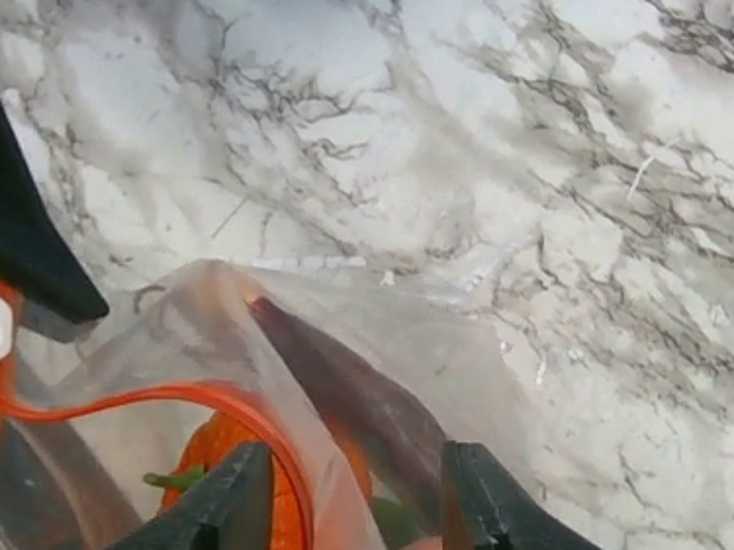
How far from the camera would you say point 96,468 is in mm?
441

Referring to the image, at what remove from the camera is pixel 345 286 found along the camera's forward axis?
1.445 feet

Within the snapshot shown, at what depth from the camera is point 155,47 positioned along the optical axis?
0.517 m

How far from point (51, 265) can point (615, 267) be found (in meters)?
0.282

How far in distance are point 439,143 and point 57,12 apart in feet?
0.861

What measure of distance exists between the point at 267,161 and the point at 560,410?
208mm

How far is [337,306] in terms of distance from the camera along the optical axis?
43.8cm

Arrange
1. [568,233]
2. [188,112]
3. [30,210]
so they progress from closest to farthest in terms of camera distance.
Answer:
[30,210]
[568,233]
[188,112]

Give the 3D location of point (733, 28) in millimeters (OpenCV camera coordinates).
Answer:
(186, -125, 435)

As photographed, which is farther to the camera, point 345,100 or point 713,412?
point 345,100

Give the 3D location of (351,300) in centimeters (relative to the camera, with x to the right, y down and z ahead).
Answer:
(-0.8, 1.4, 43.7)

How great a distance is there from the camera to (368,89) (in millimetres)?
473

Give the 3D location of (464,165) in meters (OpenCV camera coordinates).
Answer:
(0.051, -0.056, 0.445)

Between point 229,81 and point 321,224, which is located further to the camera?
point 229,81

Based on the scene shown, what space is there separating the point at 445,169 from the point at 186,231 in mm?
145

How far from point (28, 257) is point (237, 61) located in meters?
0.321

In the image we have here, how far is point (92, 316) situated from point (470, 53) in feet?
1.012

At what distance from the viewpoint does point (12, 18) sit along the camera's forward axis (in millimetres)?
551

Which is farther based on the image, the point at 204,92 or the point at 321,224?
the point at 204,92

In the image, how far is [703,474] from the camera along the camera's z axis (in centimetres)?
37.0

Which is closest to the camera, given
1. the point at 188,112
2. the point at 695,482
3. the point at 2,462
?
the point at 695,482

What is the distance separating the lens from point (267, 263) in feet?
1.497

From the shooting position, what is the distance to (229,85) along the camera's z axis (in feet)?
1.627
